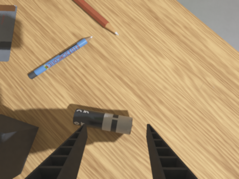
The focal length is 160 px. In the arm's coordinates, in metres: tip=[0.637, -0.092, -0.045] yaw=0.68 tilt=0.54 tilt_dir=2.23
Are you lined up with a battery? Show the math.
Battery: at (103, 121)
Spot straight below the gripper: (116, 129)
Offset right in the image: about -0.017 m
Offset up in the image: about 0.010 m
Image right, in the arm's axes = (cos(yaw), sin(yaw)) = (cos(0.68), sin(0.68)) = (0.778, 0.629)
Image up, in the arm's axes = (-sin(yaw), cos(yaw)) = (-0.629, 0.778)
Move = offset right * image right + offset up * image up = -0.017 * (0.778, 0.629) + 0.010 * (-0.629, 0.778) = (-0.020, -0.003) m
Goal = tip + move = (0.637, -0.092) + (-0.020, -0.003) = (0.617, -0.095) m
Length of the move = sqrt((-0.020)^2 + (-0.003)^2) = 0.02022 m
Lined up (within 0.02 m)? 0.02022 >= 0.02, so no
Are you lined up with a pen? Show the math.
Pen: at (59, 57)
Spot straight below the gripper: (116, 129)
Offset right in the image: about -0.078 m
Offset up in the image: about 0.091 m
Image right, in the arm's axes = (cos(yaw), sin(yaw)) = (cos(0.68), sin(0.68)) = (0.778, 0.629)
Image up, in the arm's axes = (-sin(yaw), cos(yaw)) = (-0.629, 0.778)
Move = offset right * image right + offset up * image up = -0.078 * (0.778, 0.629) + 0.091 * (-0.629, 0.778) = (-0.118, 0.022) m
Goal = tip + move = (0.637, -0.092) + (-0.118, 0.022) = (0.519, -0.070) m
Length of the move = sqrt((-0.118)^2 + 0.022^2) = 0.120 m
Lined up (within 0.02 m)? 0.120 >= 0.02, so no
